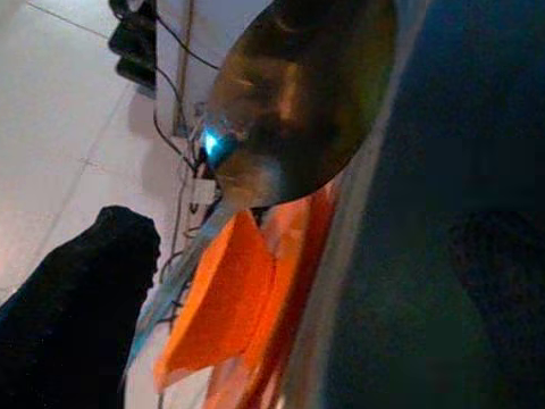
### i need the depth for point x=516, y=267
around 79 mm

### Depth estimate for point x=505, y=368, please.
around 79 mm

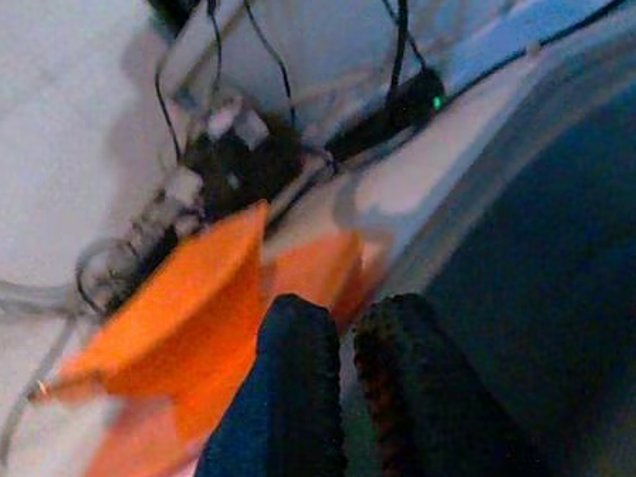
### i need the depth for point x=256, y=7
around 642 mm

### Depth estimate for point x=500, y=91, please.
around 436 mm

